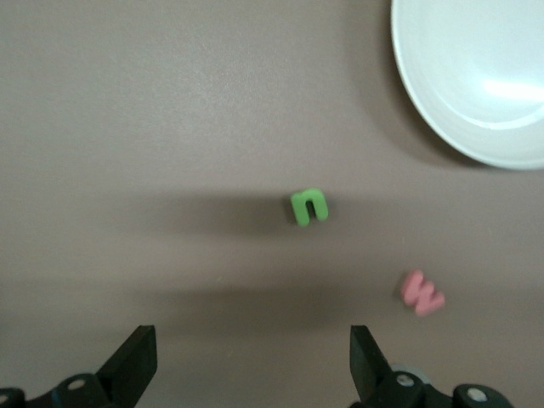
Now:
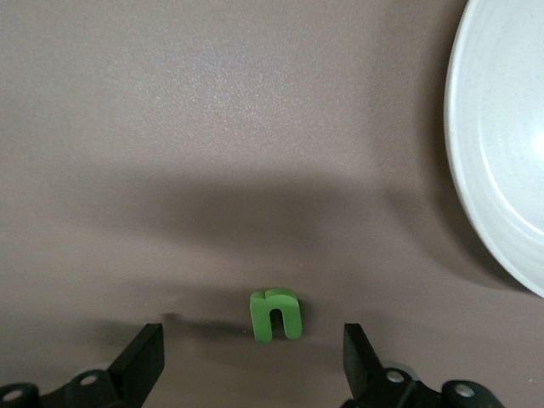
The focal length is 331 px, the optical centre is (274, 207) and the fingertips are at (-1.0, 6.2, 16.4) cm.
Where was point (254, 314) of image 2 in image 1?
[295, 204]
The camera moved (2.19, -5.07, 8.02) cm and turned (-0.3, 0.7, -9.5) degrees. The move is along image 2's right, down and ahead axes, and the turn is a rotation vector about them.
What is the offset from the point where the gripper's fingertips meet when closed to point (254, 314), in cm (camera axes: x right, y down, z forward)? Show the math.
Same point in image 1: (295, 204)
Lens distortion: small
Without the rotation = (295, 204) rotated by (0.3, -0.7, 9.5) degrees = (291, 205)
Disparity in y = 205 - 314 = -109 px
Pixels from centre = 205 - 207 = -2 px
Depth = (focal length * move down - pixels from centre * move ahead) / disparity = (331 * (-5.07) - (-2) * 8.02) / (-109) = (-1678.17 - (-16.04)) / (-109) = -1662.13 / (-109) = 15.2 cm
Right of the camera = (x - centre x) * depth / focal length = (254 - 274) * 15.2 / 331 = -0.9 cm
Down from the camera = (y - centre y) * depth / focal length = (314 - 207) * 15.2 / 331 = 4.9 cm
Offset = (right, down, depth) - fingertips = (-0.9, 4.9, 15.2) - (-1.0, 6.2, 16.4) = (0.1, -1.3, -1.2) cm
Between the fingers? maybe
